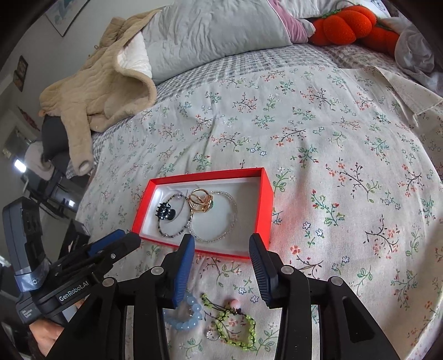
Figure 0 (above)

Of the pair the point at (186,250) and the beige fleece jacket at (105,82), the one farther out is the beige fleece jacket at (105,82).
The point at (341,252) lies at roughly 14.9 centimetres from the camera.
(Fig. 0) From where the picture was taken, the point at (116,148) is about 53.7 centimetres away.
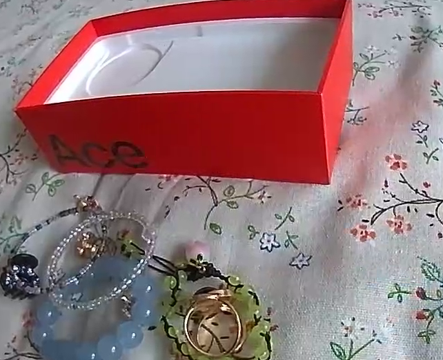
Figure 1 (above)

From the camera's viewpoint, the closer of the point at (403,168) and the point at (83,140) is the point at (403,168).
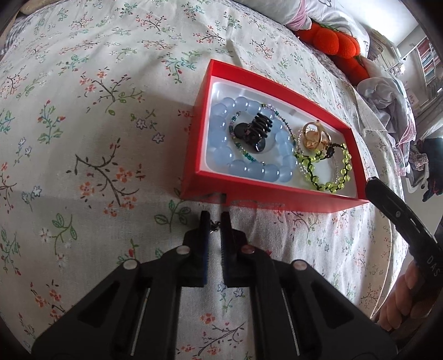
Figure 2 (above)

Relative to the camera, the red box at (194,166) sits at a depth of 7.7 centimetres.
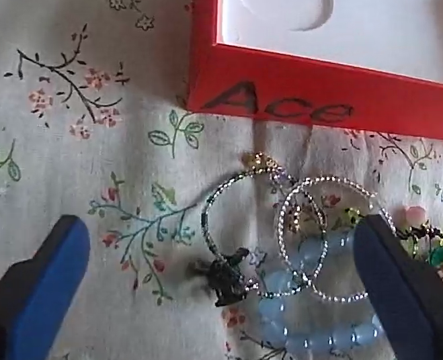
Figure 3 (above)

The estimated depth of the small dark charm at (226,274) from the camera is 16.4 centimetres.
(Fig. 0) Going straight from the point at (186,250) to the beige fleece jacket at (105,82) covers 103.5 centimetres.
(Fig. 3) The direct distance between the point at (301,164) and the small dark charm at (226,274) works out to 7.1 centimetres.
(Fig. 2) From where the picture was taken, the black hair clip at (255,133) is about 10.3 centimetres away.
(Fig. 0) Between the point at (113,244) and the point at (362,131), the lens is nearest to the point at (113,244).
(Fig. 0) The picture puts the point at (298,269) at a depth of 16.3 centimetres.
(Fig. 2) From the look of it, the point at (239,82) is 12.2 centimetres from the camera.
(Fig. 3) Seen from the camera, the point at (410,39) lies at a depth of 19.6 centimetres.
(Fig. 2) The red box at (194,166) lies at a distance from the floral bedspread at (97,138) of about 8.5 centimetres.
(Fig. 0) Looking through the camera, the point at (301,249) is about 16.9 centimetres away.
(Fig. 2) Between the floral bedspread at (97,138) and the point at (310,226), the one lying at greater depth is the point at (310,226).
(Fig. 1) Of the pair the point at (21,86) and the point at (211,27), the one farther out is the point at (21,86).
